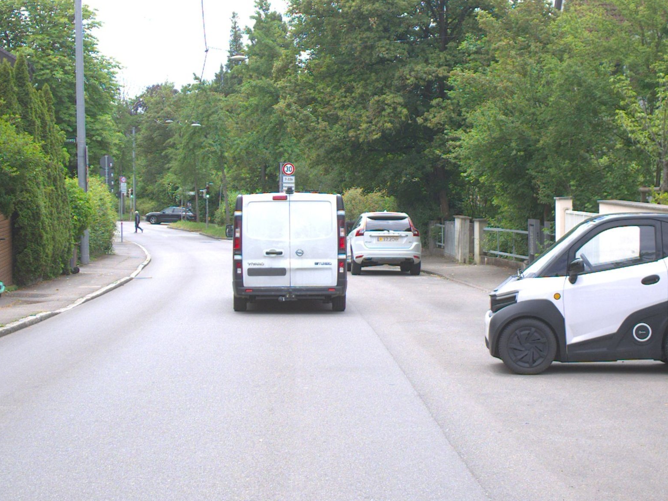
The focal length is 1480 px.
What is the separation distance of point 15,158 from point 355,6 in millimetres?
25485

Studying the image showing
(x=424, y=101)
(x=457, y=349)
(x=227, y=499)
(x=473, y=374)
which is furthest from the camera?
(x=424, y=101)

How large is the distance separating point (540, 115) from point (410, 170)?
643 inches

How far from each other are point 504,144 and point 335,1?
16.8 meters

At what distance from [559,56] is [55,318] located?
626 inches

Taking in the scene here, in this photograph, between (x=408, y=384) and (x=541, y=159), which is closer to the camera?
(x=408, y=384)

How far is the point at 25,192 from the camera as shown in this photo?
1198 inches

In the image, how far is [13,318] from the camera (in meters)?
22.7

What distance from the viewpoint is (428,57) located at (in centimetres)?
4972

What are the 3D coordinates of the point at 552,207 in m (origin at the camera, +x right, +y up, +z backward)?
(5.52, 1.09, -37.48)

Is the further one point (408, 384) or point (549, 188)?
point (549, 188)

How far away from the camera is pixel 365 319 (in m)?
22.5

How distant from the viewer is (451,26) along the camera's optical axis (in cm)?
5351

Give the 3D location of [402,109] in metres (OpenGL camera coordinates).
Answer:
(2.22, 4.57, -48.26)

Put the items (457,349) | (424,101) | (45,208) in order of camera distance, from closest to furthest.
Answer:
(457,349), (45,208), (424,101)

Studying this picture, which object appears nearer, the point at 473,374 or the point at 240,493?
the point at 240,493

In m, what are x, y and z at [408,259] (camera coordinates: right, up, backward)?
(1.94, -0.24, -38.91)

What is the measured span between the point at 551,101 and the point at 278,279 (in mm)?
16215

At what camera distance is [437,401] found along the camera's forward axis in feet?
41.3

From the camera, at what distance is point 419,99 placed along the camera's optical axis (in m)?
49.2

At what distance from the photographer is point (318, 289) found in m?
22.9

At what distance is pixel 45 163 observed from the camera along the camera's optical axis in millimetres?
29600

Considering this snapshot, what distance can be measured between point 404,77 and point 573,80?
56.7 feet
